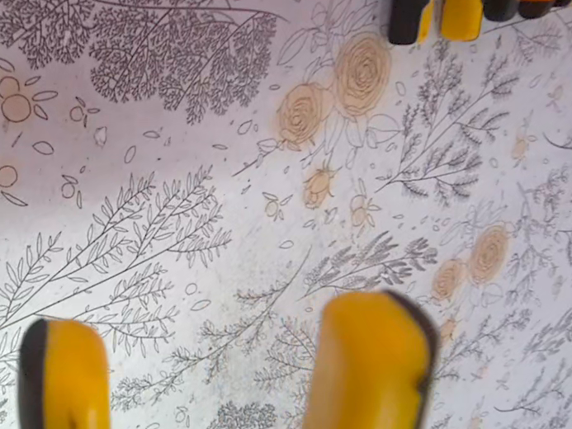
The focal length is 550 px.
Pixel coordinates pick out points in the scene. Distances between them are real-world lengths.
[request] How far are pixel x=190, y=99 and pixel x=353, y=110 from each other?
[reply] 4 inches.
[request] Give the depth of pixel x=423, y=230 relative to the camera.
[reply] 14 inches.
[request] Looking at this photo, what's the depth of pixel x=459, y=362?
[reply] 17 inches.
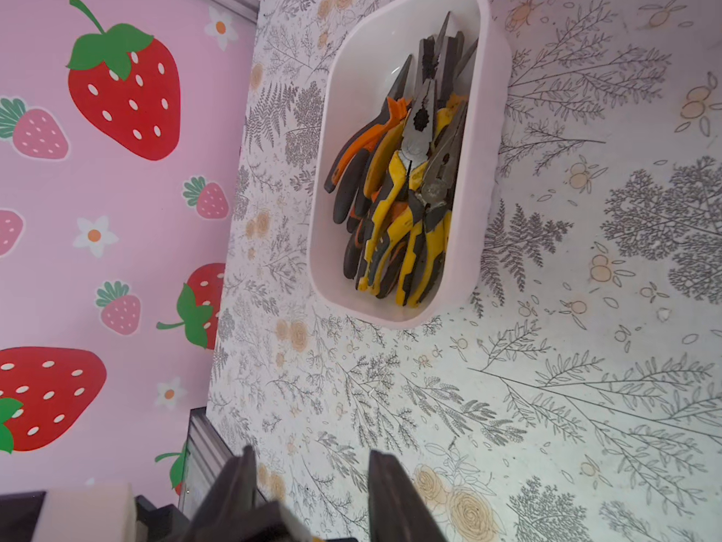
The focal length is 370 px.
[request] How far are the white storage box at x=493, y=118 and pixel x=41, y=117 from each other?
[reply] 24 inches.
[request] Give the depth of pixel x=272, y=243 relative to the camera.
[reply] 22 inches.
[request] Looking at this photo, what's the depth of the white storage box at x=493, y=118?
[reply] 12 inches.
